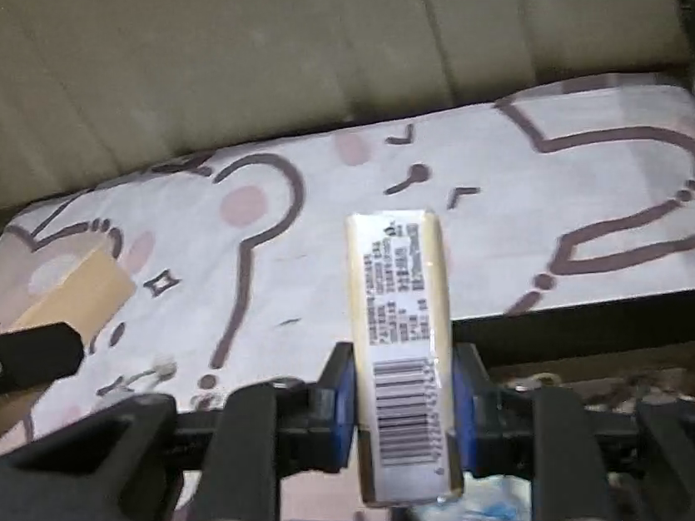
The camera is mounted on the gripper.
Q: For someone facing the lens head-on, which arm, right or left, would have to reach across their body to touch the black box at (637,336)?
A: right
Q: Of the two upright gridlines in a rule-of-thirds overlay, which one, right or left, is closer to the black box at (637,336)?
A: right
